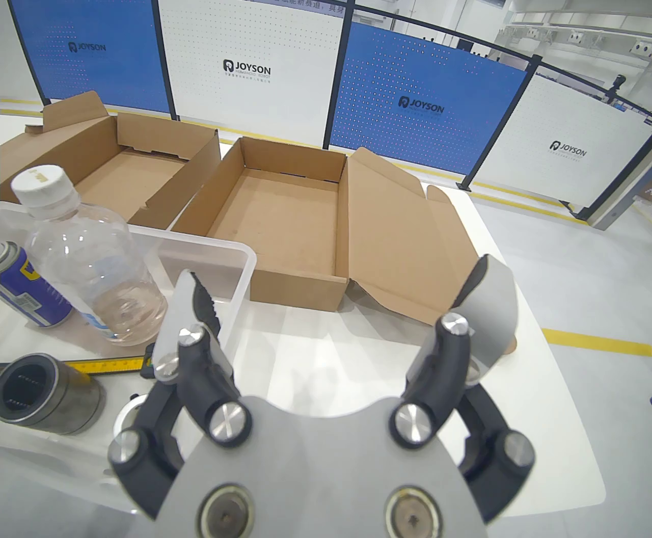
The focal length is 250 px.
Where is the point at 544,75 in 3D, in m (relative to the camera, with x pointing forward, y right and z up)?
(1.797, 1.783, 1.486)

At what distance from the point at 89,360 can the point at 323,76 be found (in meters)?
2.381

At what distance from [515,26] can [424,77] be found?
53.28 inches

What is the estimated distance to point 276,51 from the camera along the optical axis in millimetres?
1870

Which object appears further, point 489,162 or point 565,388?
point 489,162

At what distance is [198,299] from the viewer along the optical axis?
0.097m

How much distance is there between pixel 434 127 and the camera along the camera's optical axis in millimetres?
2149

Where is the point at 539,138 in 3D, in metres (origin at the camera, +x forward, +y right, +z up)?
(2.076, 1.942, 1.081)

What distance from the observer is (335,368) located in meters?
0.272

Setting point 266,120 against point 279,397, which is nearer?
point 279,397

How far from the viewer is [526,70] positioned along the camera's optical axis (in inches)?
68.54

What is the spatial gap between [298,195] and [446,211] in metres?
0.319

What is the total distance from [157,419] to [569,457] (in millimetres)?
405

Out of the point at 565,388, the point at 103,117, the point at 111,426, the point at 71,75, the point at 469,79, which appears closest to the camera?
the point at 111,426

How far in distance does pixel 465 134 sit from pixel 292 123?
1.590 meters

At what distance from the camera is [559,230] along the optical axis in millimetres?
2155

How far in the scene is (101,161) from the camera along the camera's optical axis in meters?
0.440

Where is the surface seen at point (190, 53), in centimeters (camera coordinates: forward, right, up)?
(192.1, -112.8, 172.0)

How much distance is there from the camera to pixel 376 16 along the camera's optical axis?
1.764m

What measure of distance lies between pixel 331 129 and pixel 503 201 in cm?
180.5

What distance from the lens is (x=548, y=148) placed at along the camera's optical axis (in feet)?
6.964

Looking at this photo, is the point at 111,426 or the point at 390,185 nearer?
the point at 111,426

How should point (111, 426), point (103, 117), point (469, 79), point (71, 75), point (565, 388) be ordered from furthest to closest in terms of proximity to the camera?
point (71, 75)
point (469, 79)
point (103, 117)
point (565, 388)
point (111, 426)
